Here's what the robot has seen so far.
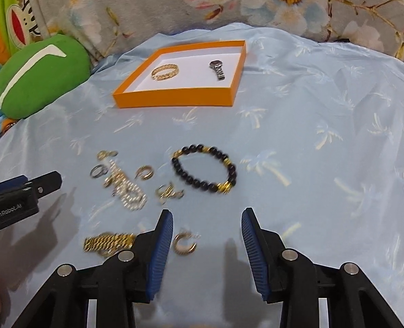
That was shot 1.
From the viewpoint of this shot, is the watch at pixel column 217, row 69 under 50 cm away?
yes
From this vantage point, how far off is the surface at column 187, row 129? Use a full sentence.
The scene depth at the surface at column 187, row 129 is 27 cm.
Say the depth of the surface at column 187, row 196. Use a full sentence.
The estimated depth of the surface at column 187, row 196 from the camera is 19 cm.
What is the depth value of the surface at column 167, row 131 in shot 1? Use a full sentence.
Looking through the camera, the surface at column 167, row 131 in shot 1 is about 27 cm away.
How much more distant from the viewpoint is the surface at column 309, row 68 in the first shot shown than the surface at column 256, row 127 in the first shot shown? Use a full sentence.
The extra depth of the surface at column 309, row 68 in the first shot shown over the surface at column 256, row 127 in the first shot shown is 8 cm.
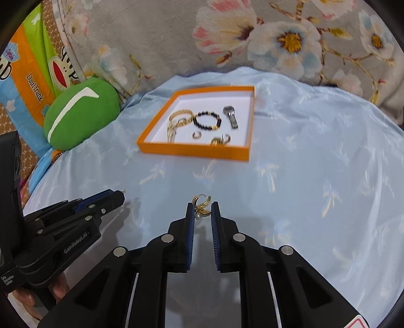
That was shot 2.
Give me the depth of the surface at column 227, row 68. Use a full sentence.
The z-distance from the camera to the surface at column 227, row 68 is 39 cm.
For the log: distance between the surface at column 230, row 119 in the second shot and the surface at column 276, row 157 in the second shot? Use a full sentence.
Between the surface at column 230, row 119 in the second shot and the surface at column 276, row 157 in the second shot, the distance is 12 cm.
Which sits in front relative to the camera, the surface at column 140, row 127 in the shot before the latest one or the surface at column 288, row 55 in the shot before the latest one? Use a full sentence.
Between the surface at column 140, row 127 in the shot before the latest one and the surface at column 288, row 55 in the shot before the latest one, the lens is nearest to the surface at column 140, row 127 in the shot before the latest one.
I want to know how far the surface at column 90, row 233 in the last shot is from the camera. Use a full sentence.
Along the camera's viewing axis, the surface at column 90, row 233 in the last shot is 9 cm out.
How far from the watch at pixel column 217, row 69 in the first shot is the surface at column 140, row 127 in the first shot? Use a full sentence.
Measured point to point, the surface at column 140, row 127 in the first shot and the watch at pixel column 217, row 69 in the first shot are 18 cm apart.
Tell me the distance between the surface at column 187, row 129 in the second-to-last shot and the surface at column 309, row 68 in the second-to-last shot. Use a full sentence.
The direct distance between the surface at column 187, row 129 in the second-to-last shot and the surface at column 309, row 68 in the second-to-last shot works out to 27 cm.
